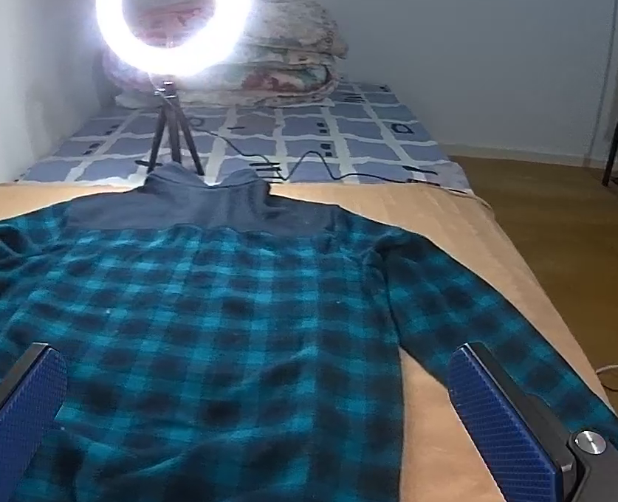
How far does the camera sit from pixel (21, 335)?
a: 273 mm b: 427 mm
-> b: 427 mm
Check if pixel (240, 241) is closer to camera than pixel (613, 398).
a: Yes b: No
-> a: Yes
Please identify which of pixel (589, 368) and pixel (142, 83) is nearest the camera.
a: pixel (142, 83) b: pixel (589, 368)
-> b: pixel (589, 368)
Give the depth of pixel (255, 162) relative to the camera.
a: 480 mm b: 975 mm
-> b: 975 mm
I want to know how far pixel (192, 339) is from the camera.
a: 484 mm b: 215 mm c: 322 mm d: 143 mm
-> a: 484 mm
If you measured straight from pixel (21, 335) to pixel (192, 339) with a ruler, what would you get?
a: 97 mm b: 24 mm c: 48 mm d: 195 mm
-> d: 195 mm
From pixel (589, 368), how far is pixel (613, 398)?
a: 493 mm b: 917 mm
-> a: 493 mm
